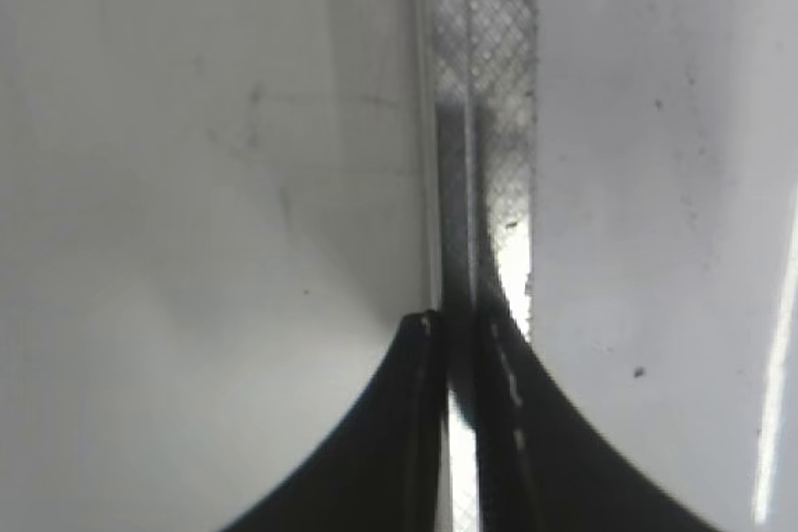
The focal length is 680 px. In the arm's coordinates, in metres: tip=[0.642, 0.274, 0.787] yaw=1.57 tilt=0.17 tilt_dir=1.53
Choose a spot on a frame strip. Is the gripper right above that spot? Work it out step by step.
Frame strip: at (490, 82)
Where the gripper would land: (436, 328)
Gap right in the picture ≈ 0.007 m
Gap up in the picture ≈ 0.050 m
Picture right, in the arm's axes = (cos(yaw), sin(yaw)) = (cos(1.57), sin(1.57)) = (0.001, 1.000)
Picture up, in the arm's axes = (-sin(yaw), cos(yaw)) = (-1.000, 0.001)
Move = gap right × picture right + gap up × picture up = 0.007 × (0.001, 1.000) + 0.050 × (-1.000, 0.001) = (-0.050, 0.007) m
New position = tip + move = (0.642, 0.274) + (-0.050, 0.007) = (0.592, 0.281) m
Length of the move = √((-0.050)² + 0.007²) = 0.050 m
Lined up (within 0.02 m)? 0.050 ≥ 0.02, so no
